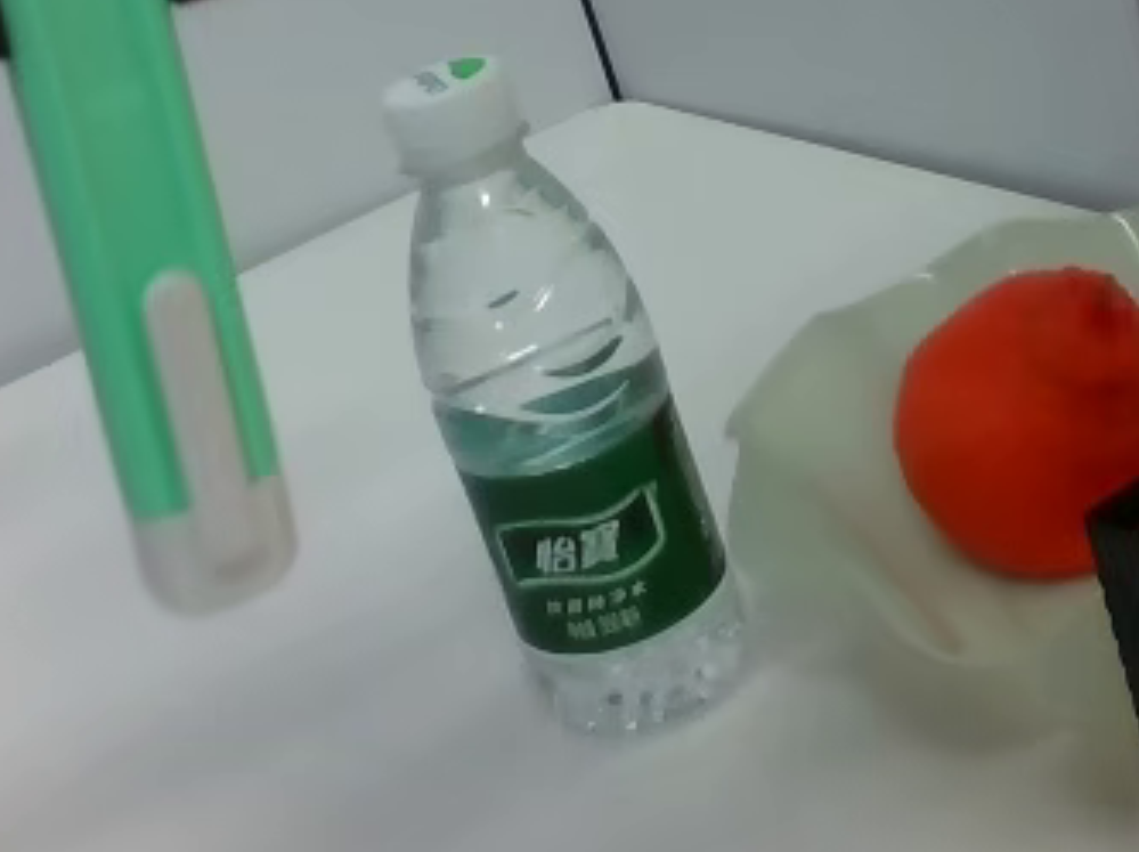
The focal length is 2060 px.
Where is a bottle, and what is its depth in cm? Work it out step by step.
Location: (525, 313)
Edges: (441, 67), (659, 719)
Apparent size = √((659 − 441)² + (719 − 67)²) = 687 px
Actual size ≈ 17.8 cm
Distance from the camera = focal length × actual size ÷ apparent size = 2060 × 17.8 ÷ 687 = 53.4 cm
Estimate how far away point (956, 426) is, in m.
0.544
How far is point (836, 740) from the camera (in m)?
0.515
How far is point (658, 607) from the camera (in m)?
0.526
